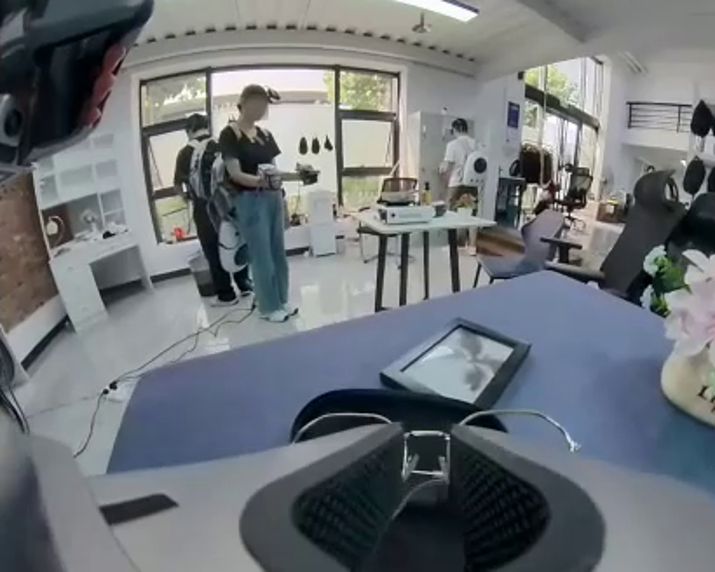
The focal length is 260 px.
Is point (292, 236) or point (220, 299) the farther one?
point (292, 236)

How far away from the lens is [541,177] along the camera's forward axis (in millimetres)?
4198

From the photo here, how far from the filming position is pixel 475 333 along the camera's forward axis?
0.336m

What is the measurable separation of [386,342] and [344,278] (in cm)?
276.2

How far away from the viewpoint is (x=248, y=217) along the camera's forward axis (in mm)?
1942

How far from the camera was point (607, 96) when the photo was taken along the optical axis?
3.389 m

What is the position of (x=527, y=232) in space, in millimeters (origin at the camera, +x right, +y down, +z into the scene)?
(1245, -424, 1688)

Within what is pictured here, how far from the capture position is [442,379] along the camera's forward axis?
269 mm

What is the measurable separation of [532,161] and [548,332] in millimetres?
5445

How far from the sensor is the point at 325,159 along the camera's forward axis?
12.935ft

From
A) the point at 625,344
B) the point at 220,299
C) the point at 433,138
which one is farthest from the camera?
the point at 433,138

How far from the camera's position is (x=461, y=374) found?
272mm

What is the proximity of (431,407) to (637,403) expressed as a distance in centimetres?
25.1

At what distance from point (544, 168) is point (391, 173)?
3108 mm

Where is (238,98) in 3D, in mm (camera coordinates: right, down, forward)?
(-1793, -2586, 3337)

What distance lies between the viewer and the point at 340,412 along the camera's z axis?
0.226 m

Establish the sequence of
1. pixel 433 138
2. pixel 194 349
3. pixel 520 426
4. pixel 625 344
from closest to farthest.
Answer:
pixel 520 426
pixel 625 344
pixel 194 349
pixel 433 138

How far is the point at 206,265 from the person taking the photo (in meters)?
2.780

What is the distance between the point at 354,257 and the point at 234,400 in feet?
11.490

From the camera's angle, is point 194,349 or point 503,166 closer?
point 194,349

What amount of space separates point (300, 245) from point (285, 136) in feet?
5.289

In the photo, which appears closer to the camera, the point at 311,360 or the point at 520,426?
the point at 520,426

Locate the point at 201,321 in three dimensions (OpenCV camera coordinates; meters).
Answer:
(-1.506, 0.319, 2.482)
